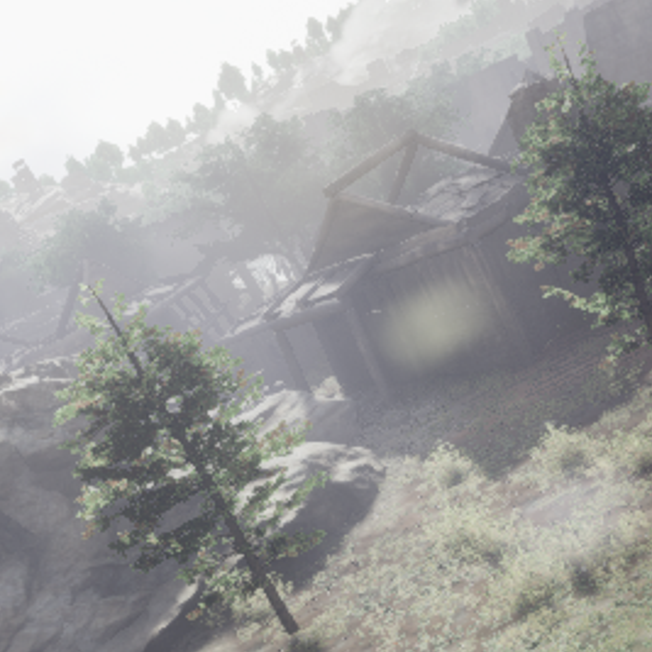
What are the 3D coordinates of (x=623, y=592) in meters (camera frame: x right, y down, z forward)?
(5.34, 4.78, 12.88)

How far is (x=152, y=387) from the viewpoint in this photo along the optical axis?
15.9 m

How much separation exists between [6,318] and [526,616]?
7448 centimetres

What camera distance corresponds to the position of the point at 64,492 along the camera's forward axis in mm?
22689

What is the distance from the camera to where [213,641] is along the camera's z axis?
18.7 m

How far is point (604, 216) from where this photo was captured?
58.0ft

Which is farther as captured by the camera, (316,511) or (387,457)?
(387,457)

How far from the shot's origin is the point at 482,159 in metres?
29.9

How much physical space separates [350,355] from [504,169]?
9.80m

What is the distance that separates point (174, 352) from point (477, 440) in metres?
9.98

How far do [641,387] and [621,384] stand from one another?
0.56 meters

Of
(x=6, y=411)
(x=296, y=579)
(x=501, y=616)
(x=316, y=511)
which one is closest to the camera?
(x=501, y=616)

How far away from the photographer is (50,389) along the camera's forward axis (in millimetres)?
23954

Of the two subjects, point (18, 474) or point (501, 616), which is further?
point (18, 474)

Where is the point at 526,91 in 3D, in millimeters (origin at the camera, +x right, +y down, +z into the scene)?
(6740, -7660, 25805)

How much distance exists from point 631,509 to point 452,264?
1329 cm

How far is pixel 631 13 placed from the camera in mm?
41109

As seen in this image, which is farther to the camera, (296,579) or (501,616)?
(296,579)

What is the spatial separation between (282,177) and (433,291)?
30.0 m

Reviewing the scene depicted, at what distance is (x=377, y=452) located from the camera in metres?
25.3

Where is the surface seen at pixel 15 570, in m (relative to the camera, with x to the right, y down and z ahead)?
(-7.39, 6.16, 20.89)

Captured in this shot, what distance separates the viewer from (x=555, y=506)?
16.9 m

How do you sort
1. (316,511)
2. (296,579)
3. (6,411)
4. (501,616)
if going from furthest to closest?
1. (6,411)
2. (316,511)
3. (296,579)
4. (501,616)
